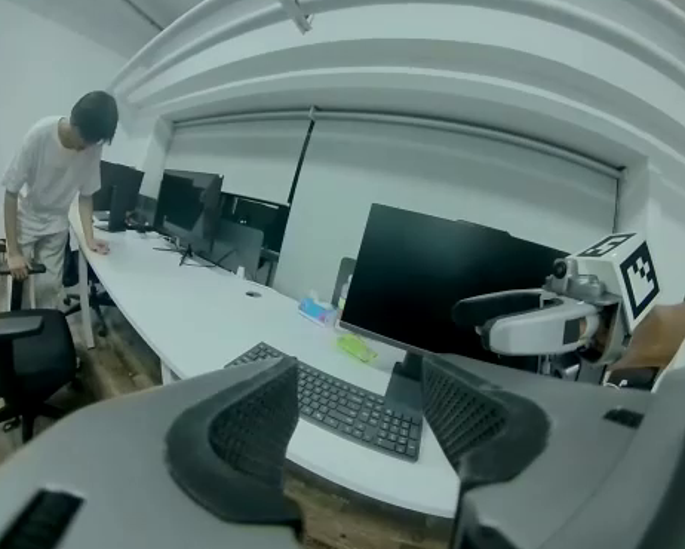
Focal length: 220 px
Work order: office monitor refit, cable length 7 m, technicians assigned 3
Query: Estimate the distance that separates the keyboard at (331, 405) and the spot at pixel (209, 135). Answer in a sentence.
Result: From the keyboard at (331, 405) to the spot at pixel (209, 135) it is 212.1 cm.
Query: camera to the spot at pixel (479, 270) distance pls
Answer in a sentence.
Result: The camera is separated from the spot at pixel (479, 270) by 44.7 cm.
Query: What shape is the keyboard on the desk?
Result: A long rectangle
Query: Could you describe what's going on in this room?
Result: This is an office-like room with a long white desk holding several monitors and a keyboard. A person in white clothes stands at the far left, leaning with one hand on the desk, while gripper jaws fill the foreground and another gripper with a patterned marker appears on the right.
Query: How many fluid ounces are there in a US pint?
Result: There are 16 US fluid ounces in a US pint.
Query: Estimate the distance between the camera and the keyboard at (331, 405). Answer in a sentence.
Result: Along the camera's viewing axis, the keyboard at (331, 405) is 42.1 cm out.
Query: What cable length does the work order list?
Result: 7 m
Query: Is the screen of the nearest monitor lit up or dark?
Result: The nearest monitor's screen is dark.
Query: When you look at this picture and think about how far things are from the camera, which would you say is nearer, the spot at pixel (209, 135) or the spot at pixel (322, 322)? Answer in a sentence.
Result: In the comparison between the spot at pixel (209, 135) and the spot at pixel (322, 322), the closer to the camera is the spot at pixel (322, 322).
